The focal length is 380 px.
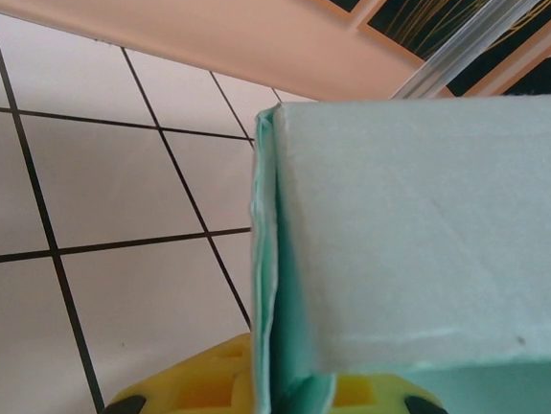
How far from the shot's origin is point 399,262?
0.058 metres

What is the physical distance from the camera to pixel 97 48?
0.313 m

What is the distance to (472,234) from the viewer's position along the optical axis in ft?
0.203

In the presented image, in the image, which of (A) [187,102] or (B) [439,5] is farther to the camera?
(B) [439,5]

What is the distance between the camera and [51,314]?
0.563 feet

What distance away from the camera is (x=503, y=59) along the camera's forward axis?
2.073 ft

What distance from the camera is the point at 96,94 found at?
27.9cm

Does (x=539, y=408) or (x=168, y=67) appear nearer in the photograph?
(x=539, y=408)

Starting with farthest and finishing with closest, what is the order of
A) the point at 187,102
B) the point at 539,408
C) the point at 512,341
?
the point at 187,102 → the point at 539,408 → the point at 512,341

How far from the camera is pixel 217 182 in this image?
30.5 centimetres

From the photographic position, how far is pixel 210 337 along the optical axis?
216 mm

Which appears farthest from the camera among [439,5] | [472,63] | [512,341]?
[472,63]

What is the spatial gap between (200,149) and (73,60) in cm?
11.6

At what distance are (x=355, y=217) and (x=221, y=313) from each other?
0.614 feet

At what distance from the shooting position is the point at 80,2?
0.317 meters

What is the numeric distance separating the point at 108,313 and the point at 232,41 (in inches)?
13.53

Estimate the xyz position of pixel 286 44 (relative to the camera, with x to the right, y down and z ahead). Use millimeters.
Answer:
(14, -202, 477)

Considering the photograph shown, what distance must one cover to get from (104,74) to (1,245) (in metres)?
0.175

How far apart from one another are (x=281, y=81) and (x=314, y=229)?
0.489 meters

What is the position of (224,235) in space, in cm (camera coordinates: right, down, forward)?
(-3.7, 2.1, 27.5)

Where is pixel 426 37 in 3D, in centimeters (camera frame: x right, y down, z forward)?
(24.1, -27.0, 61.6)

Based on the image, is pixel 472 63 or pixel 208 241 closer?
pixel 208 241
